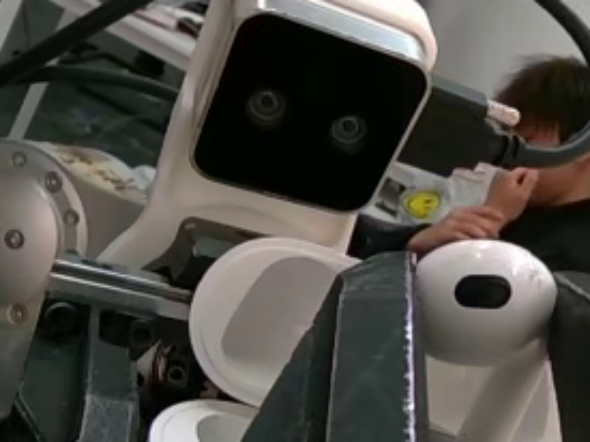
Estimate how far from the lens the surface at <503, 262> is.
9.7 centimetres
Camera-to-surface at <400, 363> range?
7.0 centimetres
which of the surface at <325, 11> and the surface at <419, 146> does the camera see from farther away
the surface at <419, 146>
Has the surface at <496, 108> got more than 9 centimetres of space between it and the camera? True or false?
true
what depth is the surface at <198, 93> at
17.0 centimetres
